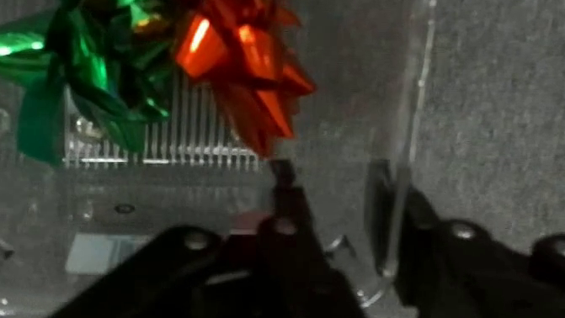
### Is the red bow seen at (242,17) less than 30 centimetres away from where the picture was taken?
yes

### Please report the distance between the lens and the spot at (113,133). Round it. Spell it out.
sixteen centimetres

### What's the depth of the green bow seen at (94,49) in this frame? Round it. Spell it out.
fourteen centimetres

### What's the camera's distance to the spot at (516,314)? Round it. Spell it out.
ten centimetres

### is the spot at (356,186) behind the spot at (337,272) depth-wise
yes

